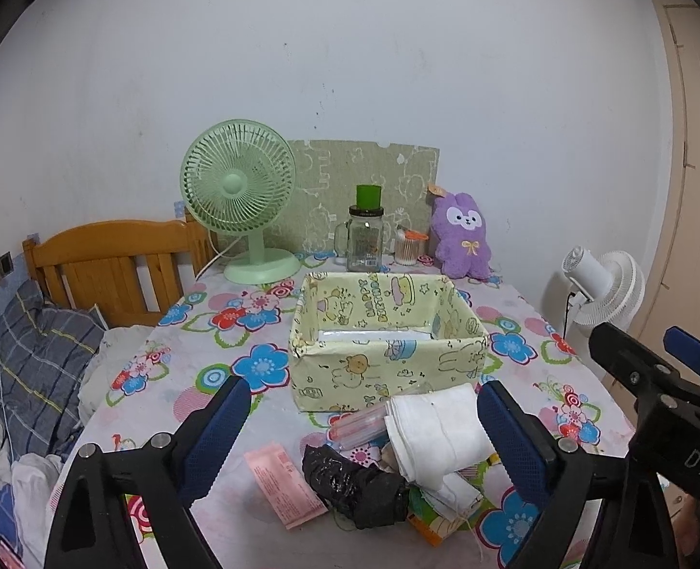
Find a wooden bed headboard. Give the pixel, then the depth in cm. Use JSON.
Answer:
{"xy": [114, 264], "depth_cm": 70.0}

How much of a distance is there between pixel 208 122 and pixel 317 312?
1.876ft

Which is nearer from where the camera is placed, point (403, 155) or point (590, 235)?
point (403, 155)

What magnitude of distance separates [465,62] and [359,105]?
1.004 ft

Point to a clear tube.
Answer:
(359, 425)

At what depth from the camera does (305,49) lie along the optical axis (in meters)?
0.536

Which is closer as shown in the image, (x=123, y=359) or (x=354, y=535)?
(x=354, y=535)

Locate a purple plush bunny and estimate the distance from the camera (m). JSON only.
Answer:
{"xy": [461, 235], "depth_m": 0.626}

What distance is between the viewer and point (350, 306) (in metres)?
0.405

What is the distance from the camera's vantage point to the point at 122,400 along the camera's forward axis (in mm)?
275

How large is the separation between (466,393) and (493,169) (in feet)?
2.165

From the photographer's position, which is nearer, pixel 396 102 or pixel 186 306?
pixel 186 306

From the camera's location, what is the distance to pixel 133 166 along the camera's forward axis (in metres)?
0.615

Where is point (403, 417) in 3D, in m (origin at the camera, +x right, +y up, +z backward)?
(0.040, -0.101, -0.208)

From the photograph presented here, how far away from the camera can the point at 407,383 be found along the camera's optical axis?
28.2cm

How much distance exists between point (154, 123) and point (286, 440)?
0.808m

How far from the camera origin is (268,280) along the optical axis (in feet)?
1.949

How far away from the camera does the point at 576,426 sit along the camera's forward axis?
25.2 centimetres

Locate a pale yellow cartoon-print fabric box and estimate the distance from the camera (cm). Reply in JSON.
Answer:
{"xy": [388, 374], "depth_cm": 27.3}

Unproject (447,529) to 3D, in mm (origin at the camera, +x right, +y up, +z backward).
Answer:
(71, -184, -157)

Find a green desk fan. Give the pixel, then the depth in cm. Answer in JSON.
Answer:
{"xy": [239, 201], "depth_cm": 47.4}

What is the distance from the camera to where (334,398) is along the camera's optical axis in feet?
0.931

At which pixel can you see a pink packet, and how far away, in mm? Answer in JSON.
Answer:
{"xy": [285, 483], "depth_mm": 211}
